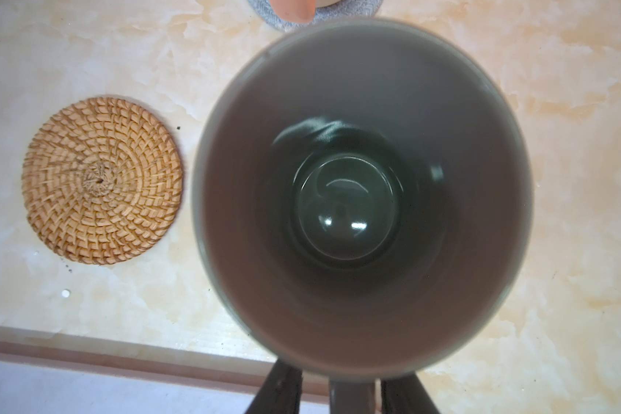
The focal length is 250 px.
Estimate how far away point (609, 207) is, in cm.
17.6
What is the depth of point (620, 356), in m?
0.17
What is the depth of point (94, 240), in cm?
16.8
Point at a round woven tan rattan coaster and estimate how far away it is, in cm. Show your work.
Location: (102, 167)
Opposite edges: (102, 98), (102, 264)
Size in the image = 264 − 98 = 166 px
Actual size ≈ 10.7 cm
Distance from the camera = focal length × actual size / size in the image = 250 × 10.7 / 166 = 16.1 cm
